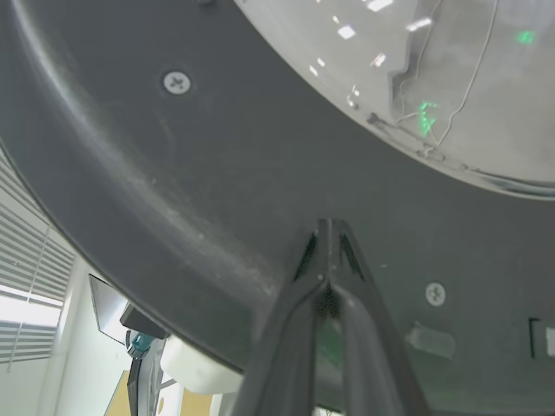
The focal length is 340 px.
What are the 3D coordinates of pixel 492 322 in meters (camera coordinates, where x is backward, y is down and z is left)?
(-0.127, 0.046, -0.085)

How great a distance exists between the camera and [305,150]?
0.14 m

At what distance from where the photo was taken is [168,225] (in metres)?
0.12

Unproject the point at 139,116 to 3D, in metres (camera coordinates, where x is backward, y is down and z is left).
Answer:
(-0.127, -0.032, 0.047)

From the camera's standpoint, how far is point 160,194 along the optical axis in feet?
0.40

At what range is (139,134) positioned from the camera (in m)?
0.12

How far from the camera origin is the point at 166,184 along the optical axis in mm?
123

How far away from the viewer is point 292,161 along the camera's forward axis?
13.3cm

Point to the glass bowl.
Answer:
(507,67)

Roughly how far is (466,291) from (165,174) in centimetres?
12.2

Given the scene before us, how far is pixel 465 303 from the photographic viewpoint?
12.8cm

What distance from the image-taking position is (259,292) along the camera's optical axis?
0.12 metres

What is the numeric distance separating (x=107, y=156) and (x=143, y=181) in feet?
0.05

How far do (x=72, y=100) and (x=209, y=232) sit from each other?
63 millimetres
